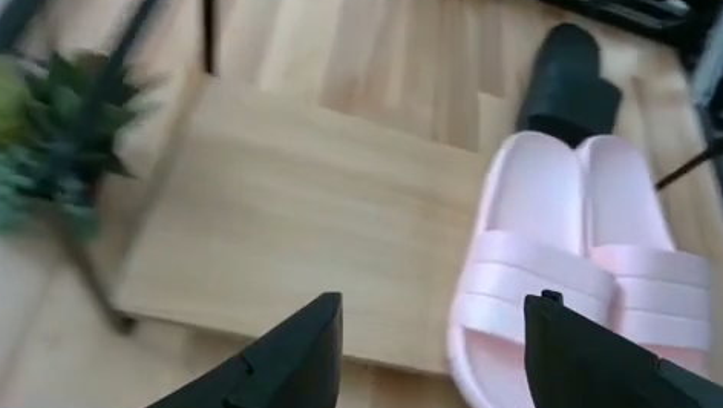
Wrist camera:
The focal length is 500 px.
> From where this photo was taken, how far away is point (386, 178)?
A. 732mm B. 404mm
B
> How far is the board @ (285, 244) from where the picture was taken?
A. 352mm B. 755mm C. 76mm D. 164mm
A
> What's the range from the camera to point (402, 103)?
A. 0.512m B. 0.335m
A
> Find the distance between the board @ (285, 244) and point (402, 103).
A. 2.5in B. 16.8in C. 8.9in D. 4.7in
C
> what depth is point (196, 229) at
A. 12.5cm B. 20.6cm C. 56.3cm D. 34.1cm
D
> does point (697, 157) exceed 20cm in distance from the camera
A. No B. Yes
B
